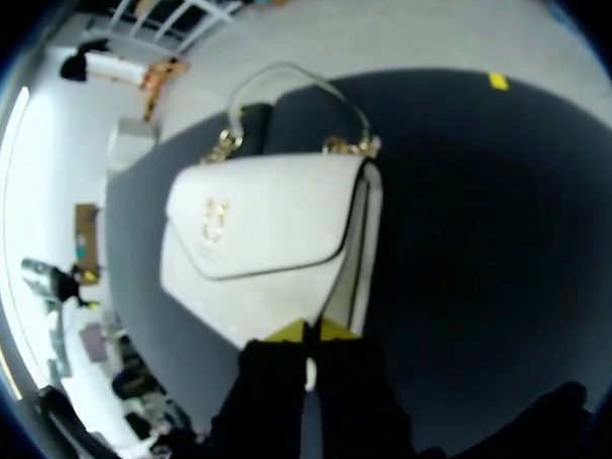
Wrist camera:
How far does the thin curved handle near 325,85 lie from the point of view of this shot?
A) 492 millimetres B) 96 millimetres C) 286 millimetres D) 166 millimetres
D) 166 millimetres
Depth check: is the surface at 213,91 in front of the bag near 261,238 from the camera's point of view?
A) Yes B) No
B) No
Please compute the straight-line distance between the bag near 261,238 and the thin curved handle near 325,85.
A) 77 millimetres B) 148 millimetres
B) 148 millimetres
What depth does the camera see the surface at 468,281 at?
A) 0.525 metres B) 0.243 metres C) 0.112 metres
C) 0.112 metres
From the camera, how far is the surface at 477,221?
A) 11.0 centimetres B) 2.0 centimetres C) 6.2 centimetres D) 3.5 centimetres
A) 11.0 centimetres
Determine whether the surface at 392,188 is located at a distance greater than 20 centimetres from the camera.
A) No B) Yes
A) No
